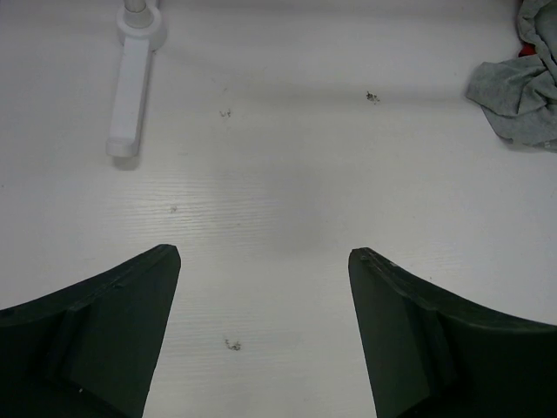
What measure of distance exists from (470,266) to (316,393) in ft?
0.753

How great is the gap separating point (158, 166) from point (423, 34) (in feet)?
1.387

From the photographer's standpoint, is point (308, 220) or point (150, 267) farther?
point (308, 220)

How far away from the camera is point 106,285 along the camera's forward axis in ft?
0.310

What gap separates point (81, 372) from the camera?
76 mm

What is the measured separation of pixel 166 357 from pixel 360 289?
10.88 inches

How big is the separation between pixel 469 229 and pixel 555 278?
11.4 cm

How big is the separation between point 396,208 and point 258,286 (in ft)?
0.623

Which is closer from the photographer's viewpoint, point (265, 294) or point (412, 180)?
point (265, 294)

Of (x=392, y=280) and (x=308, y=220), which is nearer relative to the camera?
(x=392, y=280)

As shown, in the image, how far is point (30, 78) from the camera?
16.15 inches

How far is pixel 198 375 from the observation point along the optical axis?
338 mm

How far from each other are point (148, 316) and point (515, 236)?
454mm

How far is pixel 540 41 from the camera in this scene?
18.47 inches

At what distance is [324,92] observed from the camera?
44.8 cm

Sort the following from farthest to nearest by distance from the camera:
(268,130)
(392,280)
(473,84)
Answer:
(473,84)
(268,130)
(392,280)

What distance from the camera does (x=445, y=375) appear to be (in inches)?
2.70

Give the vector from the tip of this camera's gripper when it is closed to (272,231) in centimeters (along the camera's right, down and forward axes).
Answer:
(0.3, 0.2, 23.9)

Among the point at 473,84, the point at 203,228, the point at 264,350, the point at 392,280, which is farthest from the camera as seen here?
the point at 473,84

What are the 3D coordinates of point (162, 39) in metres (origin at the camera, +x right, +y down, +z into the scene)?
(-0.147, -0.227, 0.439)

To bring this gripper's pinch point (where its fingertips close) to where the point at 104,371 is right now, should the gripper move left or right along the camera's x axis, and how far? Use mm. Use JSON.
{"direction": "left", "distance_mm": 39}

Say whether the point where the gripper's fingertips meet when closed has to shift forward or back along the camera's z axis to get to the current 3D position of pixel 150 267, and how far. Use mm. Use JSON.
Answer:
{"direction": "back", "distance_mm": 31}

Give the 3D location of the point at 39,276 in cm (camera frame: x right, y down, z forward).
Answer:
(-24.5, 6.4, 35.0)

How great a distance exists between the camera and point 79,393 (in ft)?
0.251

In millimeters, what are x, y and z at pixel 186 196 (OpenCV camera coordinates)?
(-101, -21, 389)

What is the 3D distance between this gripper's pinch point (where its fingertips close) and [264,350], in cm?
23.7

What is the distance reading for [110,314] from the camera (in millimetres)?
90
